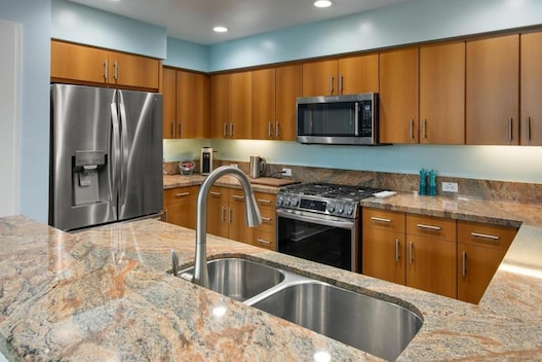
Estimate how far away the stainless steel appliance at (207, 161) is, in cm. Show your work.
Opposite edges: (206, 146), (206, 175)
Actual size ≈ 35.1 cm
Size in the image = 175 - 146 = 29 px
Focal length ≈ 370 px
Distance = focal length × actual size / size in the image = 370 × 35.1 / 29 = 447.8 cm
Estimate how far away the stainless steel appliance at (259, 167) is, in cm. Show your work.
Opposite edges: (257, 155), (257, 178)
Actual size ≈ 25.3 cm
Size in the image = 178 - 155 = 23 px
Distance = focal length × actual size / size in the image = 370 × 25.3 / 23 = 407.0 cm
